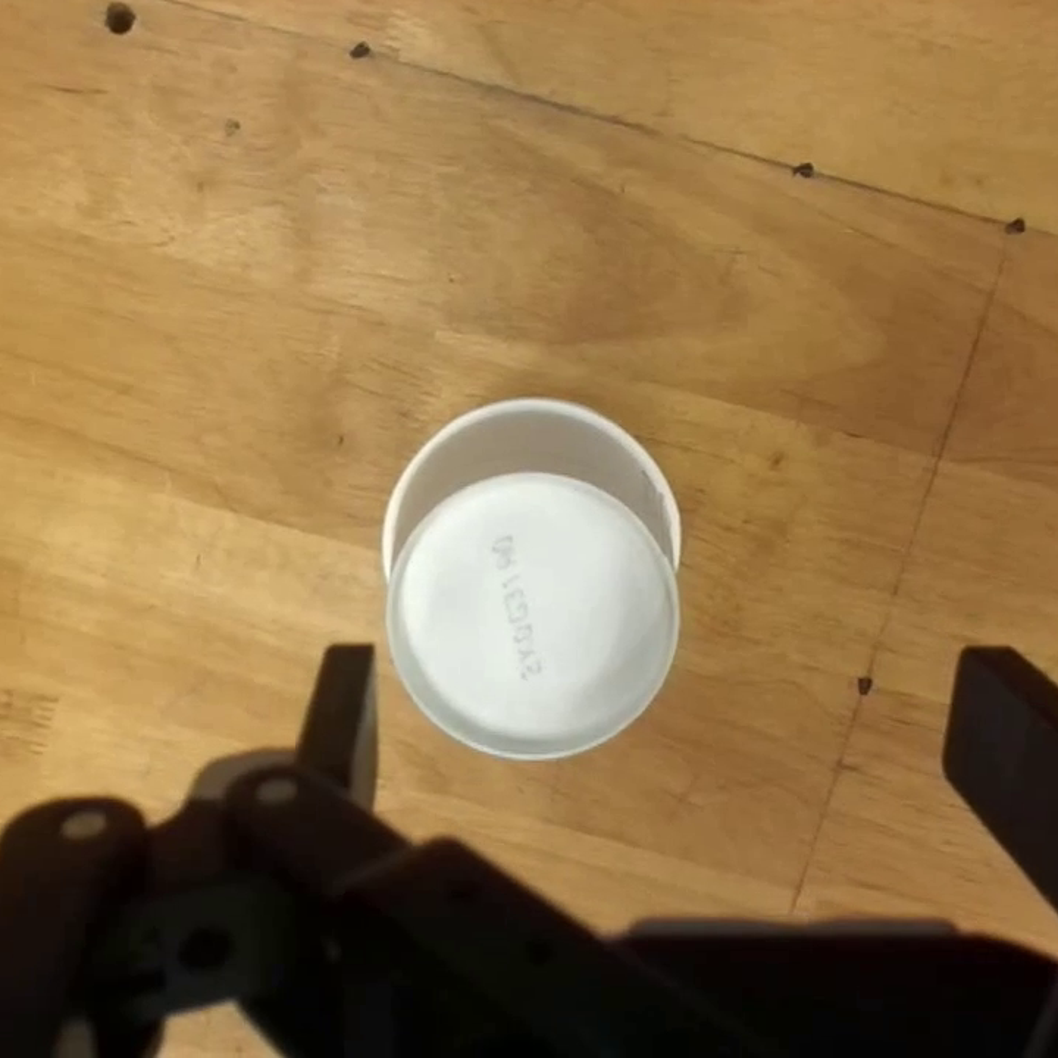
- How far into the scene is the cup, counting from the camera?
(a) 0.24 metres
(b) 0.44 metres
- a
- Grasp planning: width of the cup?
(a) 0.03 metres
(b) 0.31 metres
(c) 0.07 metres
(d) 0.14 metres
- c
